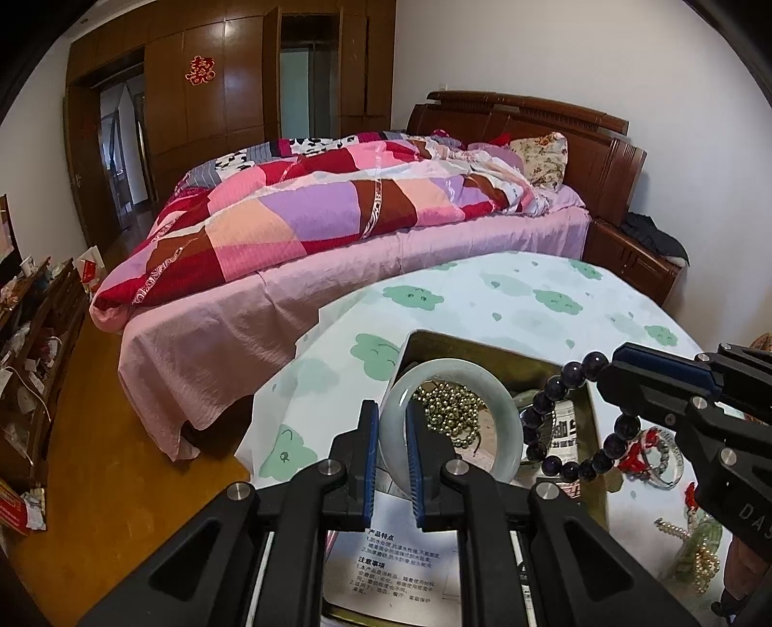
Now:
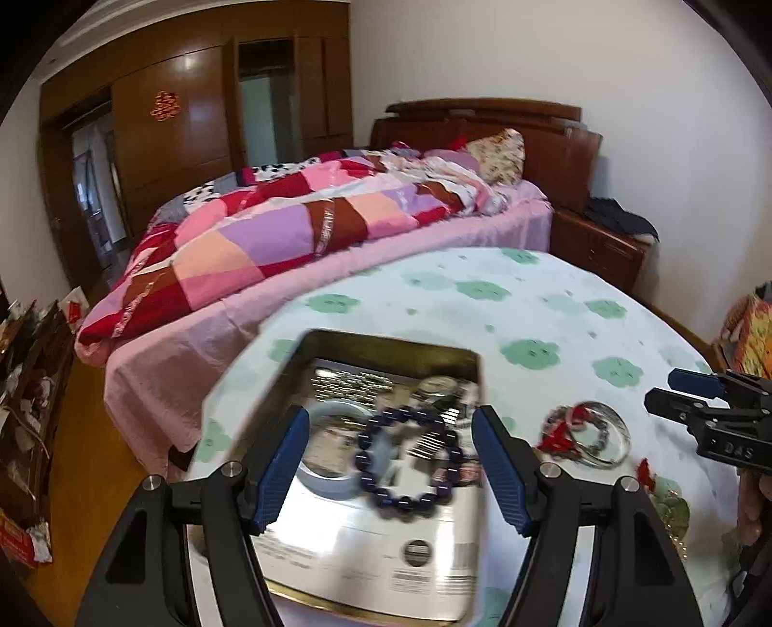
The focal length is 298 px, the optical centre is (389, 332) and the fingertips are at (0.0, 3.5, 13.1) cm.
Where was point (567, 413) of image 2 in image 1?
[642, 437]
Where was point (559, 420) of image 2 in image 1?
[633, 442]
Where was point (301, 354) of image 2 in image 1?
[405, 357]
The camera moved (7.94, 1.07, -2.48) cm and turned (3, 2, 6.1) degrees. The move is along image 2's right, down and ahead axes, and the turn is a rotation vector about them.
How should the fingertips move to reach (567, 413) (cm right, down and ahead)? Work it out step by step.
Match in image 1: (642, 437)
Lens distortion: too large to triangulate
Estimated depth ≈ 20.9 cm
Right of the camera ≈ 14.9 cm
Down from the camera ≈ 6.8 cm
Offset = (right, down, depth) - fingertips = (14.9, 6.8, 20.9) - (0.0, 3.5, 13.1) = (14.9, 3.3, 7.8) cm
Is that point where the fingertips would close? no
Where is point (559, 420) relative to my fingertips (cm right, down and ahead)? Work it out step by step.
Match in image 1: (633, 442)
Lens distortion: too large to triangulate
Estimated depth ≈ 20.9 cm
Right of the camera ≈ 14.0 cm
Down from the camera ≈ 7.3 cm
Offset = (right, down, depth) - fingertips = (14.0, 7.3, 20.9) - (0.0, 3.5, 13.1) = (14.0, 3.8, 7.8) cm
Is that point where the fingertips would close? no
